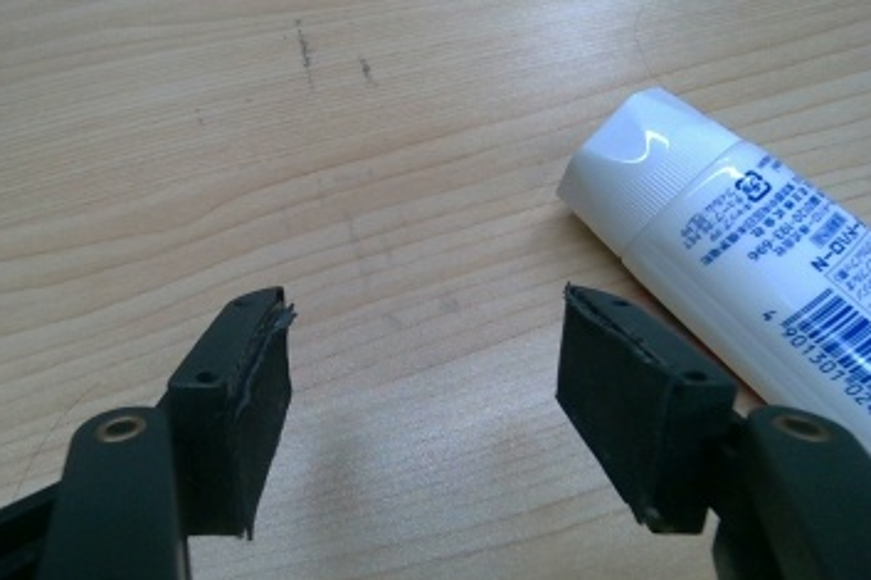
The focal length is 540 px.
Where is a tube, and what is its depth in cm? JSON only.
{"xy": [763, 265], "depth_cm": 11.4}
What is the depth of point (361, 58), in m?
0.203
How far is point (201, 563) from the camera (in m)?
0.126
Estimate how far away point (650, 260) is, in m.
0.129
